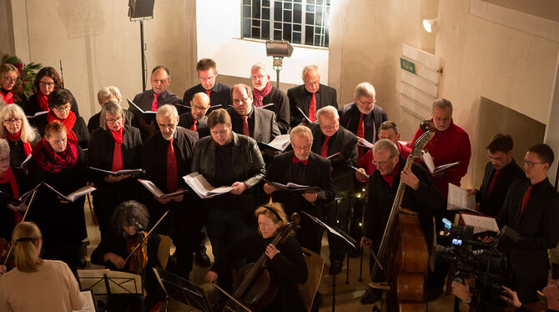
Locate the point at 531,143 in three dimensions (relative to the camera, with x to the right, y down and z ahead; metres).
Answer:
(2.91, -0.14, 6.82)

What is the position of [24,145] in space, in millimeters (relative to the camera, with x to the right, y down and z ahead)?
(-2496, -102, 5773)

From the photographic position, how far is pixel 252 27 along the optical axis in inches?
427

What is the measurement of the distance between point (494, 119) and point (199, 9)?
18.7ft

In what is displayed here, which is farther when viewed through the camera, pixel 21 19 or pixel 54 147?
pixel 21 19

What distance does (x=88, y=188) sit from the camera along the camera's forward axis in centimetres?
525

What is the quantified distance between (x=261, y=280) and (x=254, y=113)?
226 cm

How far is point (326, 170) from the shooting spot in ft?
17.3

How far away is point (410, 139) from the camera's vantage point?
8.27 m

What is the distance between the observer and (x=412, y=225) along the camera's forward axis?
175 inches

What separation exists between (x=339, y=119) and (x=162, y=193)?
2324mm

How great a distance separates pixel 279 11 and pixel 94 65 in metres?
3.41

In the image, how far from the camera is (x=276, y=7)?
34.8 ft

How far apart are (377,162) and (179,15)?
6638 millimetres

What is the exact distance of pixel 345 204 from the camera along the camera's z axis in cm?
578

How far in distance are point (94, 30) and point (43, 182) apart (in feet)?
15.3

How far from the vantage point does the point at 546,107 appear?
545 centimetres

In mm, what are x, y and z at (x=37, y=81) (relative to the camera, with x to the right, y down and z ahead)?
(-2804, -864, 6820)

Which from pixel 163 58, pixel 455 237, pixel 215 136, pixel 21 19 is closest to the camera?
pixel 455 237

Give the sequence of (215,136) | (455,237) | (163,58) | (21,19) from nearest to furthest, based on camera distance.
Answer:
(455,237) < (215,136) < (21,19) < (163,58)

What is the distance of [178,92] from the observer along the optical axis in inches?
420

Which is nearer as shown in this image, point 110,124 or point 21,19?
point 110,124

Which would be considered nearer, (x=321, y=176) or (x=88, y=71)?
(x=321, y=176)
